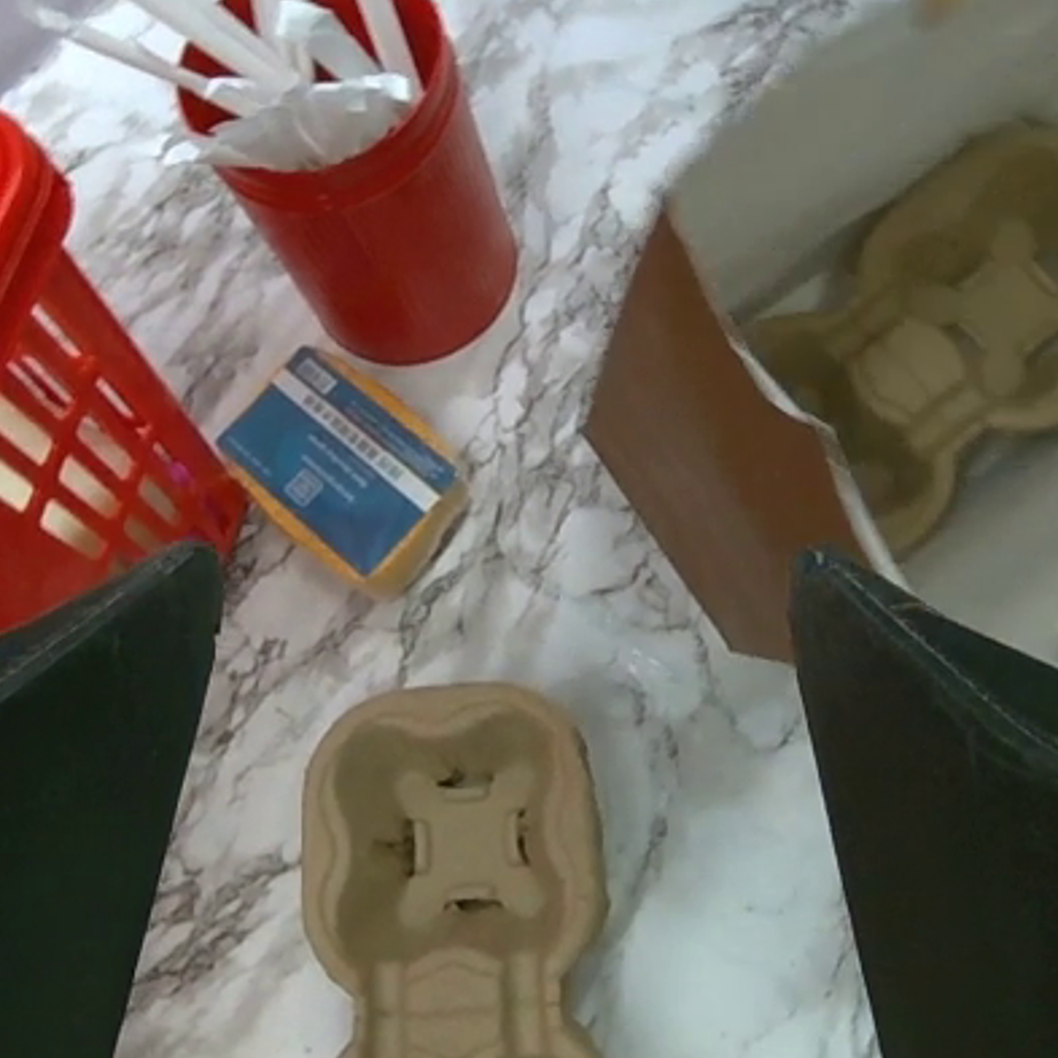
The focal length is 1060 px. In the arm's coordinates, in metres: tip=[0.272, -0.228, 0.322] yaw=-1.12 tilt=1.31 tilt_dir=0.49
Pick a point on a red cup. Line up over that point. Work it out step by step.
Red cup: pixel (391, 235)
Where the gripper would land: (643, 797)
Gap right in the picture ≈ -0.085 m
Gap up in the picture ≈ 0.201 m
Picture right, in the arm's axes = (cos(yaw), sin(yaw)) = (cos(-1.12), sin(-1.12)) = (0.436, -0.900)
Picture up, in the arm's axes = (-sin(yaw), cos(yaw)) = (0.900, 0.436)
Move = gap right × picture right + gap up × picture up = -0.085 × (0.436, -0.900) + 0.201 × (0.900, 0.436) = (0.144, 0.164) m
New position = tip + move = (0.272, -0.228) + (0.144, 0.164) = (0.416, -0.064) m
Length of the move = √(0.144² + 0.164²) = 0.218 m
Lined up before moving (within 0.02 m)? 0.218 ≥ 0.02, so no
